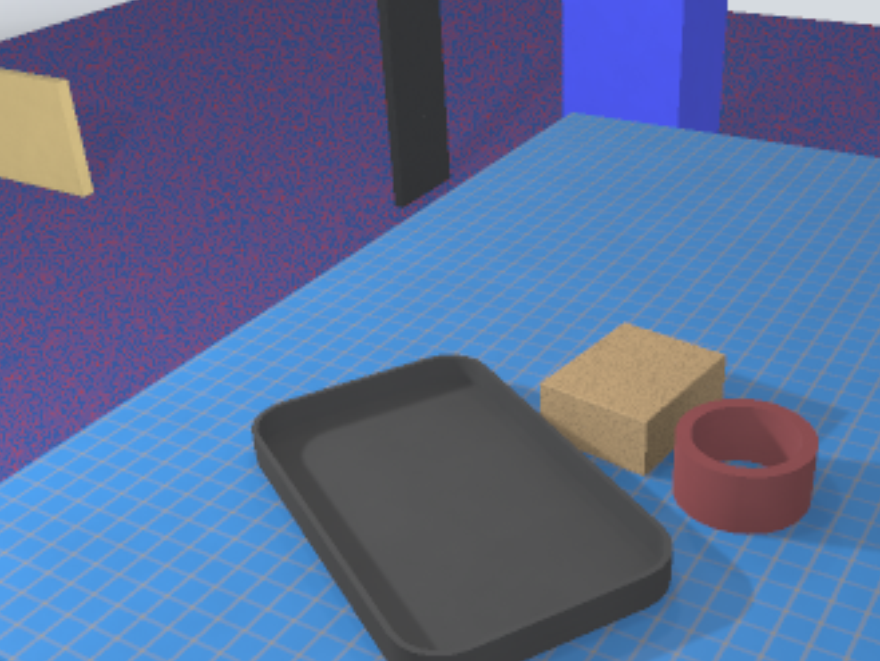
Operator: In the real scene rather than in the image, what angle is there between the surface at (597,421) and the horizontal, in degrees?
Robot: 89
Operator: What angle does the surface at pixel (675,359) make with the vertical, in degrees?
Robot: 90
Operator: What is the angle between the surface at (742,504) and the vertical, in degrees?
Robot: 0
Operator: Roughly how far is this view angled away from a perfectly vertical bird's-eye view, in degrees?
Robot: 61
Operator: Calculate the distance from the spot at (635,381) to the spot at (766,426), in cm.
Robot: 10.2
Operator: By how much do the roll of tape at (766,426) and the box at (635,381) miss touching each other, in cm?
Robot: 1.6
